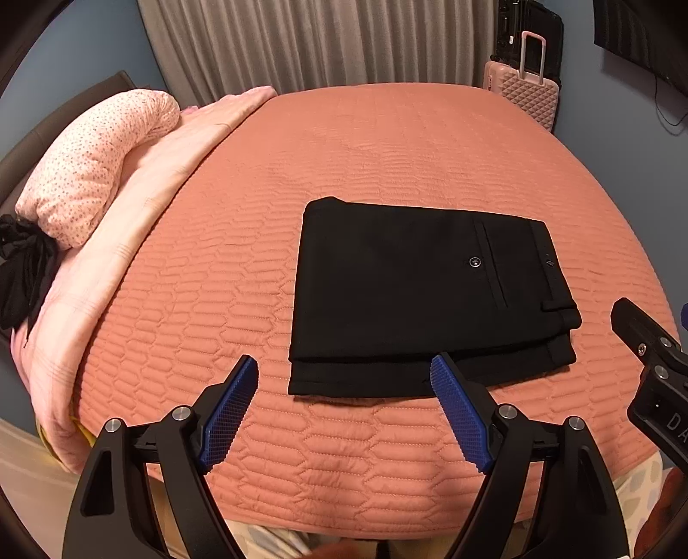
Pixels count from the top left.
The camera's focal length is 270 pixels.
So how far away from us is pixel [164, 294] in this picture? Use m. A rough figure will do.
0.37
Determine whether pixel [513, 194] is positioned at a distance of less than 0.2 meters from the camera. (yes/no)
No
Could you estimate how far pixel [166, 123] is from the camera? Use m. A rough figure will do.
0.76
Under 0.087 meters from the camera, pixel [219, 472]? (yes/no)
No
